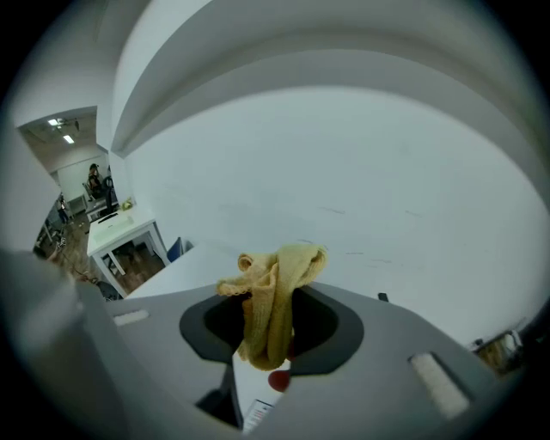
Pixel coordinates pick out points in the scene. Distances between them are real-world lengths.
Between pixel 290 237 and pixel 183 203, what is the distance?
0.506 meters

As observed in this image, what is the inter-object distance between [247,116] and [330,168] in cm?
23.1

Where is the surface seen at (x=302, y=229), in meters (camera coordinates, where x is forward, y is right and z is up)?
(0.311, 0.070, -0.035)

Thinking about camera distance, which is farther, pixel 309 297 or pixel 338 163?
pixel 338 163

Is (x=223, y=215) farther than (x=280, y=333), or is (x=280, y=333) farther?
(x=223, y=215)

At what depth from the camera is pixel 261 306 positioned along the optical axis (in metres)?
0.078

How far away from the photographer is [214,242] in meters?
0.504

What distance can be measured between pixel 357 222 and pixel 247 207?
0.278 m

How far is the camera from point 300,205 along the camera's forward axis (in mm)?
294

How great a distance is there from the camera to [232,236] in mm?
436

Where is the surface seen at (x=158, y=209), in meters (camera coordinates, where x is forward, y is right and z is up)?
(0.713, -0.792, 0.038)

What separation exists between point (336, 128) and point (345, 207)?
15.9 cm

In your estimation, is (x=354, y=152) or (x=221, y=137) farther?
(x=221, y=137)

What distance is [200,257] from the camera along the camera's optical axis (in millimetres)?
253

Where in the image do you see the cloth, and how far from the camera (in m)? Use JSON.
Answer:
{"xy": [272, 297], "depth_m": 0.080}

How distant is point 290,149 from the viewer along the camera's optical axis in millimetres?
258

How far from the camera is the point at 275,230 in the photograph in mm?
348

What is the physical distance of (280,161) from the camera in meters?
0.277
